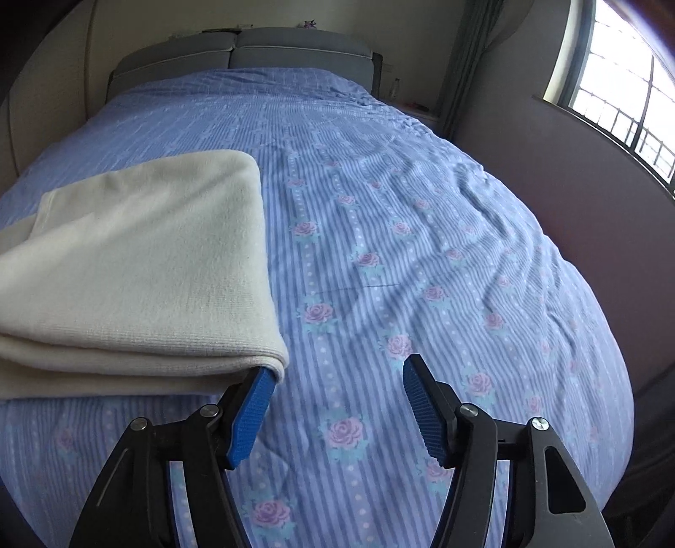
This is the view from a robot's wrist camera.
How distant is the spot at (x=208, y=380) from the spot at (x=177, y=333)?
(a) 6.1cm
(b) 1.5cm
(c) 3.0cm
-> (c)
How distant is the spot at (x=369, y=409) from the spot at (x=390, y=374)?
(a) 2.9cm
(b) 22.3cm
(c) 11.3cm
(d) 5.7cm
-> (a)
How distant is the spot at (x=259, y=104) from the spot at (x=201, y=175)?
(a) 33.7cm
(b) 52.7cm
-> (b)
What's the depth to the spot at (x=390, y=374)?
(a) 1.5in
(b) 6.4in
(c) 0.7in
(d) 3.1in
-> (b)
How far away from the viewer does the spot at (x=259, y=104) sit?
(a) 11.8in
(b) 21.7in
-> (b)
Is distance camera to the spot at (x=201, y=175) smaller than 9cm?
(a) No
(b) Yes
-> (a)
